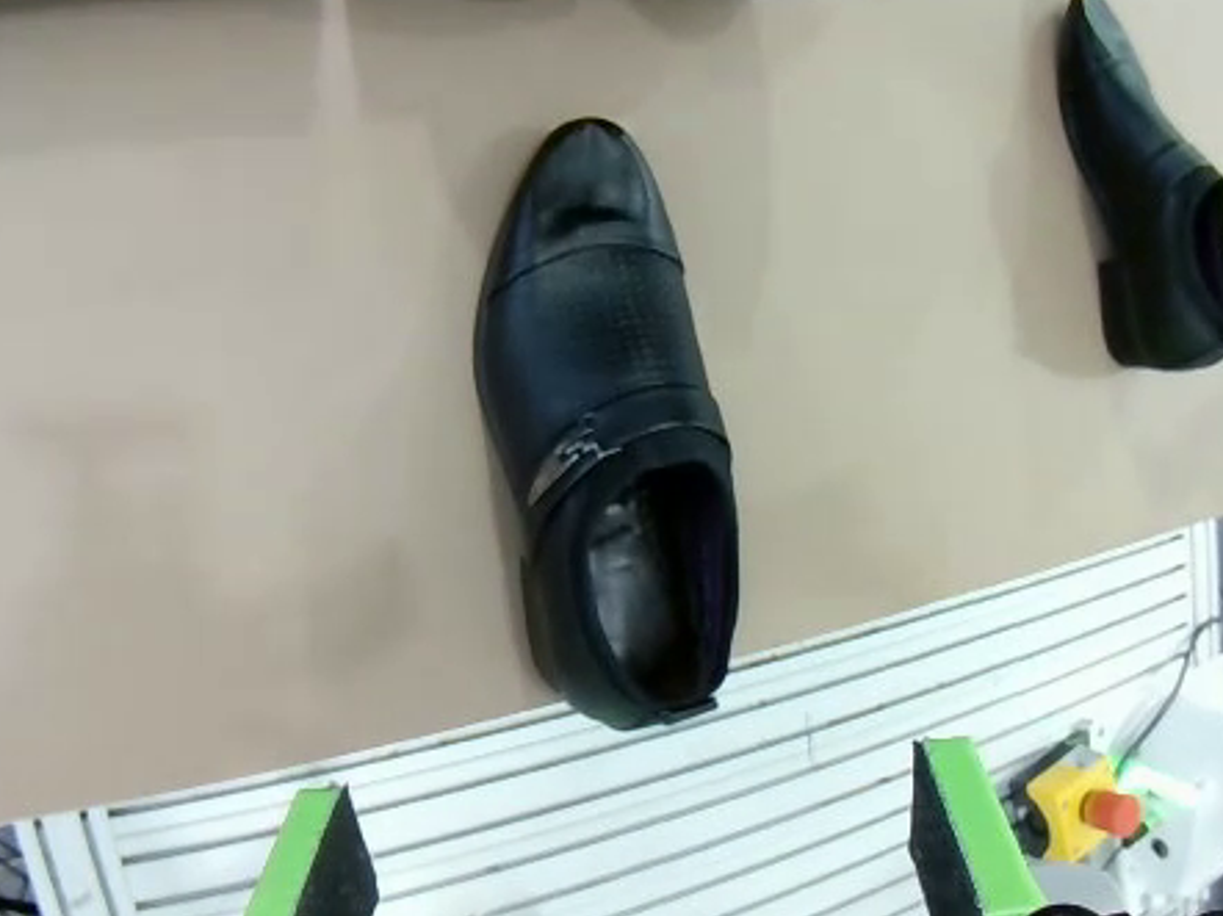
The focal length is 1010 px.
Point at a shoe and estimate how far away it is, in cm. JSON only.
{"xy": [607, 463], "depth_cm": 39.4}
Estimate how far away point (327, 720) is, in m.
0.430
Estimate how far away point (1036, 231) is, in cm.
60.3
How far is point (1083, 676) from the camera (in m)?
0.832
